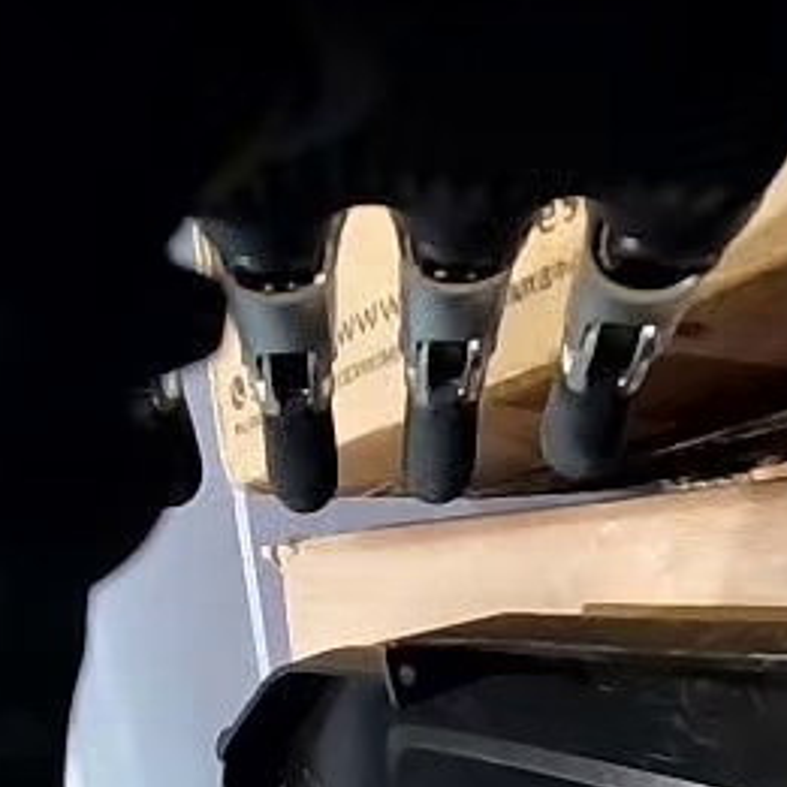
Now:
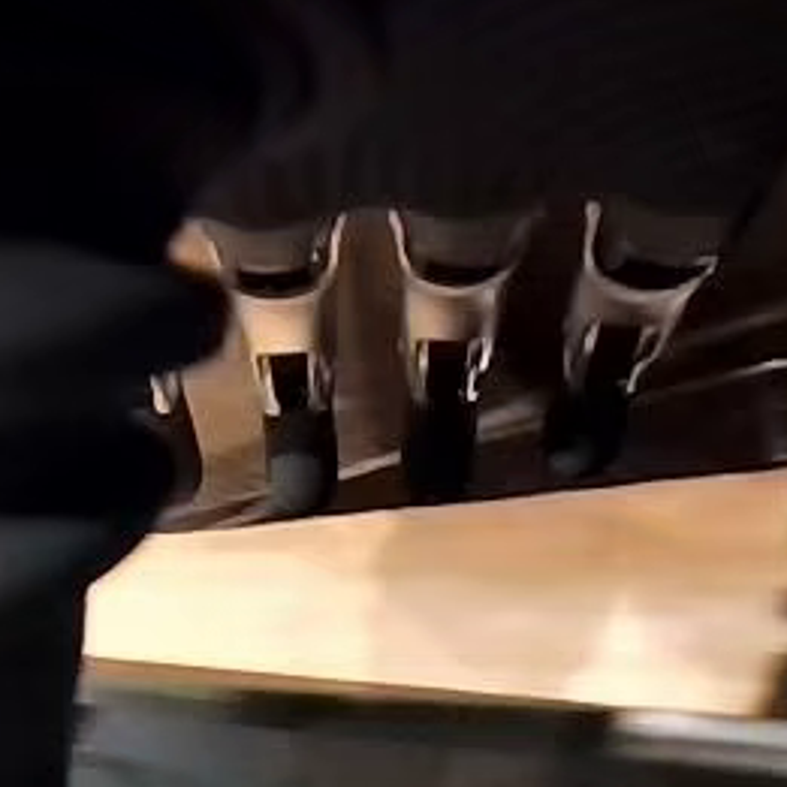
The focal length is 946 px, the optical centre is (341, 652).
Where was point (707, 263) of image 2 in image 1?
on the gripper
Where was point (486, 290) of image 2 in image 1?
on the gripper
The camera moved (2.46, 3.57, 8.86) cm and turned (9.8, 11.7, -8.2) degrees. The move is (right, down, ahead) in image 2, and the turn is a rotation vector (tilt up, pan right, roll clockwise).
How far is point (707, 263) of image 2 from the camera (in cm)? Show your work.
Same point in image 1: it moves with the camera, so can't triangulate
Estimated depth ≈ 11.5 cm
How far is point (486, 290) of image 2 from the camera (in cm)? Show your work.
Same point in image 1: it moves with the camera, so can't triangulate
Estimated depth ≈ 12.8 cm
